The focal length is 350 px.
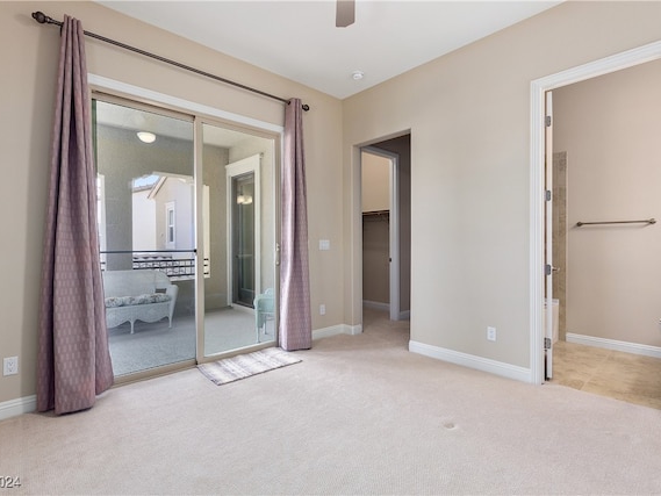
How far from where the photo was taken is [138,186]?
2969 mm

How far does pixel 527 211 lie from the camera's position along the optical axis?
9.27ft

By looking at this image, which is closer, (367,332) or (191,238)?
(191,238)

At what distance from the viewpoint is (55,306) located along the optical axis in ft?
7.45

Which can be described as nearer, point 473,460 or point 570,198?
point 473,460

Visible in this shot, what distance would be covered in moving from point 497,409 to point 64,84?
3652 millimetres

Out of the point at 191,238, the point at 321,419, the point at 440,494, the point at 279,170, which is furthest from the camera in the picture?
the point at 279,170

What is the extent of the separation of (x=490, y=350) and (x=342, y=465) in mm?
1862

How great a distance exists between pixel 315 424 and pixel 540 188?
2419 millimetres

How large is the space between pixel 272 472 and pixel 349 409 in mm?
763

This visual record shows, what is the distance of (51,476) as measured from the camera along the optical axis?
1692 millimetres

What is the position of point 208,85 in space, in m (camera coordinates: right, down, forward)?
(-1.13, -1.51, 3.24)

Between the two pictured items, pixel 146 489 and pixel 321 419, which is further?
pixel 321 419

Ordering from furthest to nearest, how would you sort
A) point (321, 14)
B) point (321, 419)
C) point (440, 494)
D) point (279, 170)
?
1. point (279, 170)
2. point (321, 14)
3. point (321, 419)
4. point (440, 494)

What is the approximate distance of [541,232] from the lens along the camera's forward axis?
9.10 ft

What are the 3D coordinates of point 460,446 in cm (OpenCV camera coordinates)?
(72, 110, 195)

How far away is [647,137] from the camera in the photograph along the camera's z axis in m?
3.43

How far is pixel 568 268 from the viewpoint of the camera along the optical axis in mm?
3922

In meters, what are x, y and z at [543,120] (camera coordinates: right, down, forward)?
(1.68, -1.01, 2.79)

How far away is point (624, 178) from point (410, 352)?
278 cm

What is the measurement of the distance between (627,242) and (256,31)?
4.08m

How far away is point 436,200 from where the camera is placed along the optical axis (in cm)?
344

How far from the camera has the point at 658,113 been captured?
338cm
